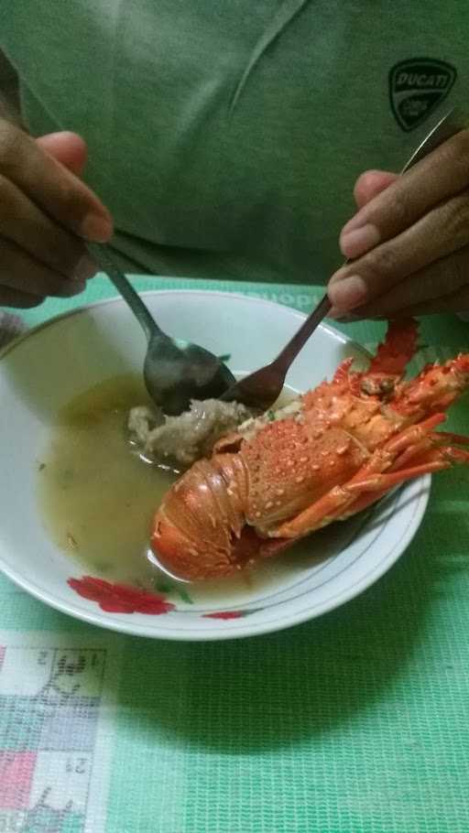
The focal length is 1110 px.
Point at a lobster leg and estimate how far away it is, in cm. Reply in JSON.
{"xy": [366, 481], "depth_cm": 45.2}
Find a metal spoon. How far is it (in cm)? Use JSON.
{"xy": [167, 352], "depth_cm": 52.0}
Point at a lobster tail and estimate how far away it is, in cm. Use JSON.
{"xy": [201, 520], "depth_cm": 48.0}
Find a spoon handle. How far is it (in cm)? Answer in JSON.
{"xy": [324, 306], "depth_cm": 50.2}
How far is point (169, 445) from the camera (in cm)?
51.0
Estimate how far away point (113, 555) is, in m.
0.466
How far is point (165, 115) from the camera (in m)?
0.606
